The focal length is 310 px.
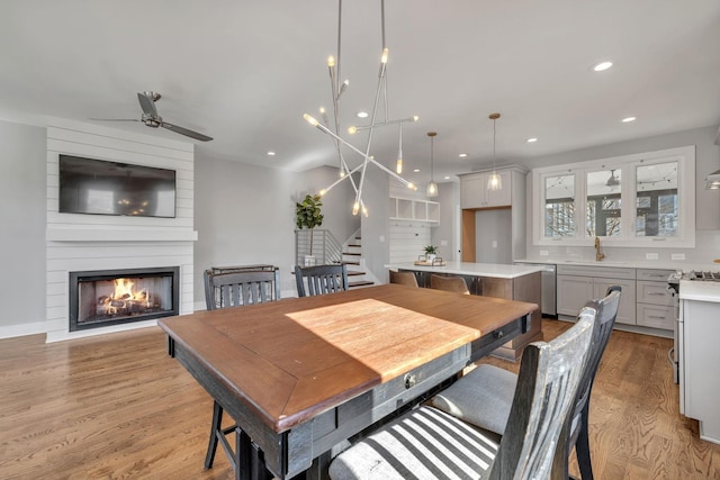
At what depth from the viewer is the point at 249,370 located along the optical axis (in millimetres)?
905

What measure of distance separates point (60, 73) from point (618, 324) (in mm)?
6655

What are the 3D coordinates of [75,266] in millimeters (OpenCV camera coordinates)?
(-3493, 332, 3826)

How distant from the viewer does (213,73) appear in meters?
2.68

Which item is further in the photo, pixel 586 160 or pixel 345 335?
pixel 586 160

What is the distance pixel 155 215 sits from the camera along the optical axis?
14.2 ft

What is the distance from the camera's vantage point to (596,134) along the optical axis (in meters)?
4.10

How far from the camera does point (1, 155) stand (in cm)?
380

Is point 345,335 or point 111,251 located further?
point 111,251

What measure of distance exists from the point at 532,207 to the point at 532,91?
2744 mm

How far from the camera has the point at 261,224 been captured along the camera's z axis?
20.2ft

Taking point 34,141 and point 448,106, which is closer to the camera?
point 448,106

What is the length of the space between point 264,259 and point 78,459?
453 centimetres

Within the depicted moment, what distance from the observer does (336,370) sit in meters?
0.89

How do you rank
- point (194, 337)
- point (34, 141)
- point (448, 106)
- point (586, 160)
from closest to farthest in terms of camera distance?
point (194, 337) < point (448, 106) < point (34, 141) < point (586, 160)

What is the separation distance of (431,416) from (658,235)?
4872 millimetres

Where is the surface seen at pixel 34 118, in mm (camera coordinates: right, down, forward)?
(-3894, -1453, 3721)

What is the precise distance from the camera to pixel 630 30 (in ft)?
6.87

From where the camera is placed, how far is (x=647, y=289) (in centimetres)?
382

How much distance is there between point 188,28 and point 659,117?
4.79 meters

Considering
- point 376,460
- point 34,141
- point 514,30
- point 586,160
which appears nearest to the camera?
point 376,460

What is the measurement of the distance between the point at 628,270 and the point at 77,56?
6.09m

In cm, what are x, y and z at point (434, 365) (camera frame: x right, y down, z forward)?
(26, 44, 109)
